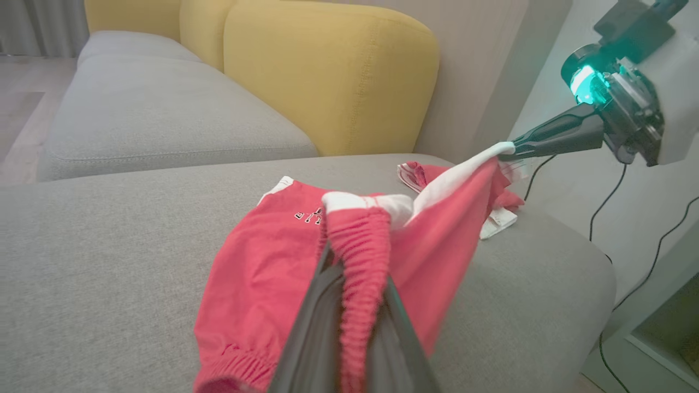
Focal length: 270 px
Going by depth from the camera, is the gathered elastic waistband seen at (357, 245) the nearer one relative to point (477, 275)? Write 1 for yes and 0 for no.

1

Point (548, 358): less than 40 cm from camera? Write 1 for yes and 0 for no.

1

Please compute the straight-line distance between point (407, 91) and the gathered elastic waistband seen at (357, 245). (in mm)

It comes to 740 mm.

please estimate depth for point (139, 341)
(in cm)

17.9 cm from the camera.

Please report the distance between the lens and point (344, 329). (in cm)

6.6 cm, roughly.

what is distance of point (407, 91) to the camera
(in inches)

28.4 in or so.

